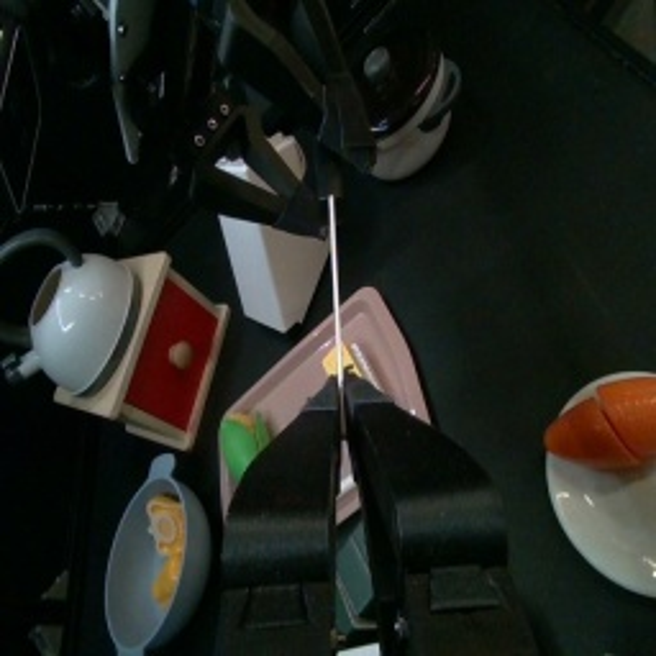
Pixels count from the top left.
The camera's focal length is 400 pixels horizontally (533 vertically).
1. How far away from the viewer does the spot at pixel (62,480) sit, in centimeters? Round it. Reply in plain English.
The estimated depth of the spot at pixel (62,480) from the camera is 61 cm.
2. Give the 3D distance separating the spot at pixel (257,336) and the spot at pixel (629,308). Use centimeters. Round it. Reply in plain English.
Measured in 3D, the distance from the spot at pixel (257,336) to the spot at pixel (629,308) is 37 cm.
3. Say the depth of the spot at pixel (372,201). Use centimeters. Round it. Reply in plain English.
Along the camera's viewing axis, the spot at pixel (372,201) is 47 cm out.
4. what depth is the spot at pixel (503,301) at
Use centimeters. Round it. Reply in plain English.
The camera sees the spot at pixel (503,301) at a depth of 35 cm.
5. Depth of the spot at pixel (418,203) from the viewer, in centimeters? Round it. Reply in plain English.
The range from the camera to the spot at pixel (418,203) is 43 cm.
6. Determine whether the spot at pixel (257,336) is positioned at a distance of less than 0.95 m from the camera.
Yes.
